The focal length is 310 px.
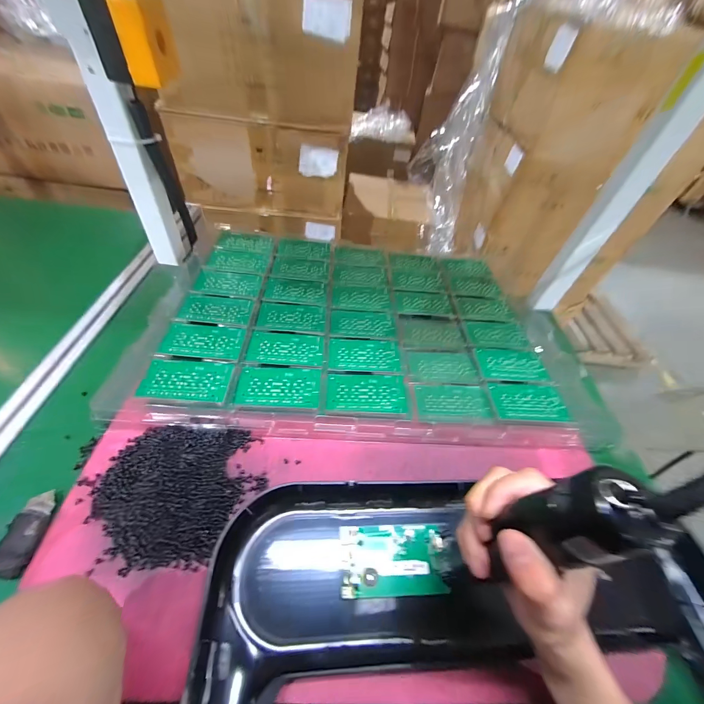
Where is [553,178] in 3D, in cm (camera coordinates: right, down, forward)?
(64.0, -55.1, 98.9)

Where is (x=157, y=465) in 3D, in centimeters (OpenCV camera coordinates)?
(-21.1, 12.3, 33.8)

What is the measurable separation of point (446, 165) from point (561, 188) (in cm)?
51.9

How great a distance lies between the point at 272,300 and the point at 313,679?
46.2 cm

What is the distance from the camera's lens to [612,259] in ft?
4.312

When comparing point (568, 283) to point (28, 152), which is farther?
point (28, 152)

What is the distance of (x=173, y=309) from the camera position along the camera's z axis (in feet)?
1.602

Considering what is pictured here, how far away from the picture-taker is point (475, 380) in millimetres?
467

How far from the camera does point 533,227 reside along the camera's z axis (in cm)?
111.5

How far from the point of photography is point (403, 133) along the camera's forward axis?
1.917 meters

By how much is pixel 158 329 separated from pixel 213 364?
11.1 cm

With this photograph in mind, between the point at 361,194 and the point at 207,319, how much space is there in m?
1.638

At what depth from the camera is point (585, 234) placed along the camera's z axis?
53.6cm

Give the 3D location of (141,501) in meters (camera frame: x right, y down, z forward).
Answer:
(-0.215, 0.153, 0.316)

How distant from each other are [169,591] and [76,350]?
36.4cm

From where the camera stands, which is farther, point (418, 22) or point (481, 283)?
point (418, 22)

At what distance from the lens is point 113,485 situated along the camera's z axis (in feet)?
1.070

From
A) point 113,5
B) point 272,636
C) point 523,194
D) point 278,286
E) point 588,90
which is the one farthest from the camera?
point 523,194

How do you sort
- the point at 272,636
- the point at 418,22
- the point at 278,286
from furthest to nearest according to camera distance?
the point at 418,22, the point at 278,286, the point at 272,636

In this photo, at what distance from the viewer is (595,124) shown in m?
0.872

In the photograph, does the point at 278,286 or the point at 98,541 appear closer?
the point at 98,541

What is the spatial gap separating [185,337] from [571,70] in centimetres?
115.4

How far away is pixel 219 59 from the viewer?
73.6 centimetres
